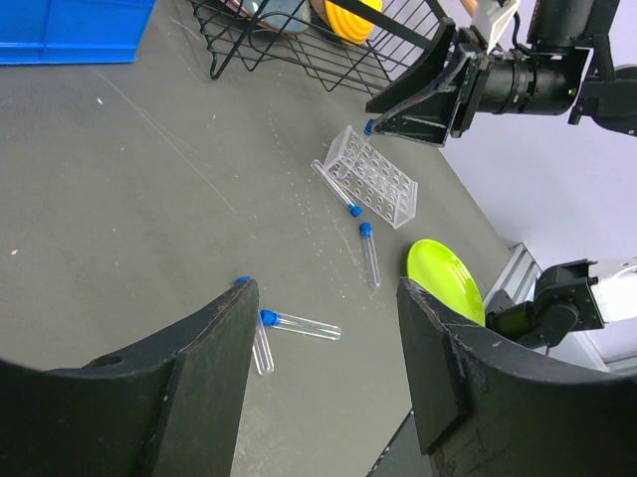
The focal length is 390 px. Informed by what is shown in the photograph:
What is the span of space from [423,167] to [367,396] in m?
0.440

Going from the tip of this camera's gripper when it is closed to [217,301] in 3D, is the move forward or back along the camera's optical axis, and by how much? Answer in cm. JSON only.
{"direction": "back", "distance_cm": 3.2}

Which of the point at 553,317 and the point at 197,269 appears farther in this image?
the point at 553,317

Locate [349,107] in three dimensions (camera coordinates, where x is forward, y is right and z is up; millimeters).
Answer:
(620, 42, 210)

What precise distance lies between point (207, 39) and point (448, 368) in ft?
1.640

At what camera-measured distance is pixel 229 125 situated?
42.9 cm

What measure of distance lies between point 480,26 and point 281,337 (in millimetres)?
343

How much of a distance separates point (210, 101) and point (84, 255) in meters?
0.230

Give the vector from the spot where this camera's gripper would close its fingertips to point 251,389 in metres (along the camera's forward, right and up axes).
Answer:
(0.154, -0.058, -0.098)

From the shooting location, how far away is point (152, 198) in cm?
32.9

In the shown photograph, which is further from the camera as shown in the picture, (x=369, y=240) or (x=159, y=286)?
(x=369, y=240)

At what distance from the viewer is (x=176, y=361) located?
7.3cm

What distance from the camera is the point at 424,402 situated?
108mm

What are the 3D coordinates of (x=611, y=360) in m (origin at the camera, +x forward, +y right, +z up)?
(0.746, 0.559, -0.235)

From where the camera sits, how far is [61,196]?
0.283 metres

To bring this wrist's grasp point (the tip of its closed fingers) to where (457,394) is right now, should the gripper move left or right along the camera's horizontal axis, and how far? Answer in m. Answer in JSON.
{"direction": "right", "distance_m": 0.027}

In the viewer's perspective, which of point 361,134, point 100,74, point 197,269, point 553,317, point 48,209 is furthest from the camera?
point 361,134

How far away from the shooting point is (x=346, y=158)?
48.9cm

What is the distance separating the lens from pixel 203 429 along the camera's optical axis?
8.7 centimetres

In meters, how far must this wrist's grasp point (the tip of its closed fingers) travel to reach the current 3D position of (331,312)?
0.251

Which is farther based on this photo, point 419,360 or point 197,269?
point 197,269

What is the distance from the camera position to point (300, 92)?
549mm

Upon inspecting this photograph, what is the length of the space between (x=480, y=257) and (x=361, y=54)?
44.1cm

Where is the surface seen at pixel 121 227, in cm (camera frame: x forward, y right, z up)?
(30.0, -15.7, 0.9)

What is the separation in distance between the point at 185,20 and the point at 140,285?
351mm

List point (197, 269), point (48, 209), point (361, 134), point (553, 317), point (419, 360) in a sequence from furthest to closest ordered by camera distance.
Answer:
point (361, 134), point (553, 317), point (197, 269), point (48, 209), point (419, 360)

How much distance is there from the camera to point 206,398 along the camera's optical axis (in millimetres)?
89
